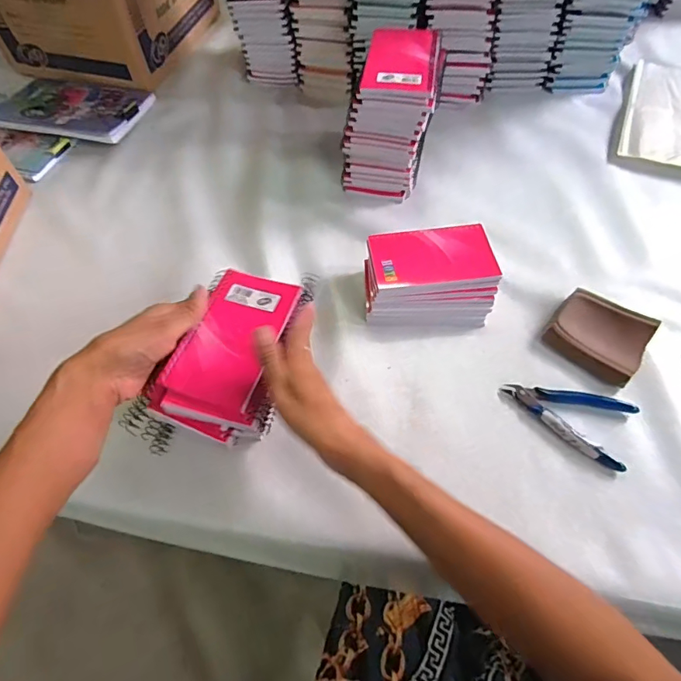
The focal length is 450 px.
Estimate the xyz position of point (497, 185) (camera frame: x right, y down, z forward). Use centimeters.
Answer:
(21.7, -21.5, 63.7)

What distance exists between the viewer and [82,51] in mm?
737

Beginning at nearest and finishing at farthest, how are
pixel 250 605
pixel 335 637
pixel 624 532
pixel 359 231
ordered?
pixel 624 532 < pixel 335 637 < pixel 359 231 < pixel 250 605

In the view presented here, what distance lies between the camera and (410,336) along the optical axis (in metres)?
0.506

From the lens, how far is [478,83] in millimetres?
712

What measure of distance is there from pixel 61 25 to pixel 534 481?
3.075ft

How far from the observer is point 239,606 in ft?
3.534

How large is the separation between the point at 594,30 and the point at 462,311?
51.7 cm

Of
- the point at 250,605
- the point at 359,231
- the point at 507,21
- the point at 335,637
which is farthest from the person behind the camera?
the point at 250,605

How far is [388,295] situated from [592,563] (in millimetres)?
301

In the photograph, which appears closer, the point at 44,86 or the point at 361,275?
the point at 361,275

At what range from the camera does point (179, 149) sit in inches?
26.65

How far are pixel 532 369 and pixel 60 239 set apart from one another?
0.596 m

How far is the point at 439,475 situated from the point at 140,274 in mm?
413

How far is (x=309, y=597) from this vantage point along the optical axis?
3.504 feet

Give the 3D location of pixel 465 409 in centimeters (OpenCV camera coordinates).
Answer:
(12.4, 6.9, 46.0)

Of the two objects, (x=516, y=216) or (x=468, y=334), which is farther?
(x=516, y=216)

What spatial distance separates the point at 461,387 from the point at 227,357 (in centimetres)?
24.0

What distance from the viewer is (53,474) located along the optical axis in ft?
0.983

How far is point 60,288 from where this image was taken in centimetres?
53.5

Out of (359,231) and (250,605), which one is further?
(250,605)

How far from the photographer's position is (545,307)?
1.707 feet

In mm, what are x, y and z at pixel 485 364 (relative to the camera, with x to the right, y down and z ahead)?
(153, 25, 487)
